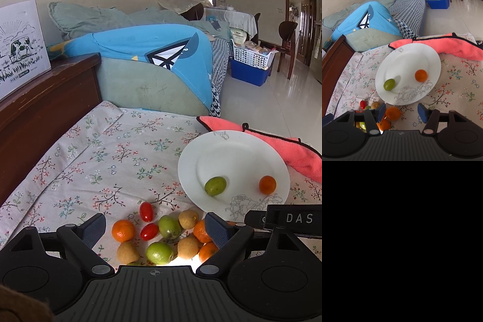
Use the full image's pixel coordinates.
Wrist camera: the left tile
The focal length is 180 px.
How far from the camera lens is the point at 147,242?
230 mm

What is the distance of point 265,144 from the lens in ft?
1.079

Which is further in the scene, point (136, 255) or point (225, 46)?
point (225, 46)

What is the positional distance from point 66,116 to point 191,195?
0.331 meters

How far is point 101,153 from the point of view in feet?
1.227

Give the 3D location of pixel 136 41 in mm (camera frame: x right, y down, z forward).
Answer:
(-55, -290, 379)

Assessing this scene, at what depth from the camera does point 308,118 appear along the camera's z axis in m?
1.106

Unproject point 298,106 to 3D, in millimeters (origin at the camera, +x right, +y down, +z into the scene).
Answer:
(1189, -488, 1234)

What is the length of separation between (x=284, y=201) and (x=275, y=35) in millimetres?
3029

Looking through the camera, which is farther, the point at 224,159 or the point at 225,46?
the point at 225,46

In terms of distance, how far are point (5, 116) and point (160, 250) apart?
0.315 m

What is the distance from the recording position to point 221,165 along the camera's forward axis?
1.051 ft

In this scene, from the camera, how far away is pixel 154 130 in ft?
1.416

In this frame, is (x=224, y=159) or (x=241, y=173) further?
(x=224, y=159)

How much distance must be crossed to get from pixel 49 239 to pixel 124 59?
0.457 metres

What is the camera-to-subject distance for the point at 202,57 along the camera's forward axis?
0.369 metres

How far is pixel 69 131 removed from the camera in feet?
1.243

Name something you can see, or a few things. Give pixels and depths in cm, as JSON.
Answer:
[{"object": "white plate", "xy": [232, 151], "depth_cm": 34.0}, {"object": "dark wooden headboard", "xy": [19, 129], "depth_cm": 26.5}, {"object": "coral towel", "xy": [299, 153], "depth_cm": 29.4}, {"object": "blue cushion", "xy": [156, 57], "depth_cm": 39.4}]
